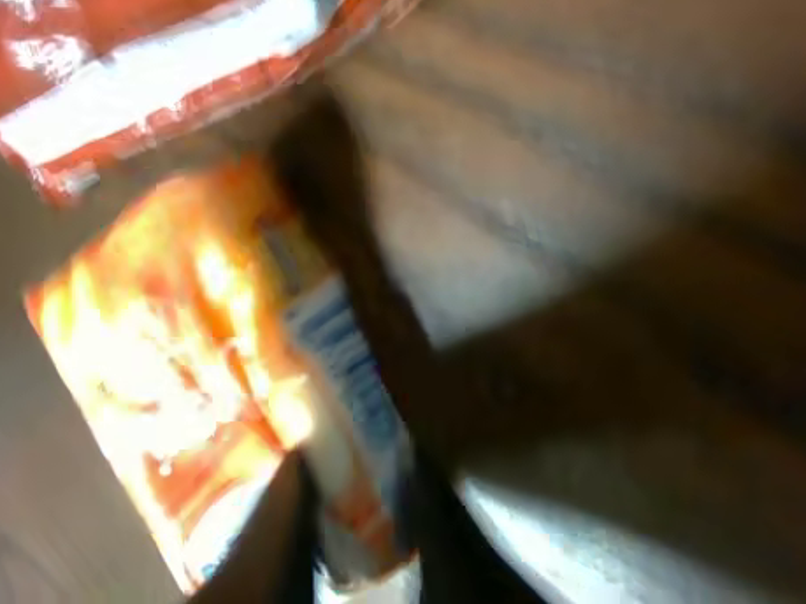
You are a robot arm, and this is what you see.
**Question:** Is the packet located at <195, 323> found on the right side of the jaws from the camera's view? (yes/no)
**Answer:** No.

**Question:** Estimate the camera's range to the packet located at <195, 323>. Measure in mm. Answer in a sentence.
**Answer:** In camera coordinates, the packet located at <195, 323> has a depth of 87 millimetres.

**Question:** How much do I need to move up or down, in my own frame, to center the gripper on the packet located at <195, 323>? Measure in mm. Answer in a sentence.
**Answer:** The up/down offset of the packet located at <195, 323> from the tool axis, in the gripper's own frame, is 30 millimetres up.

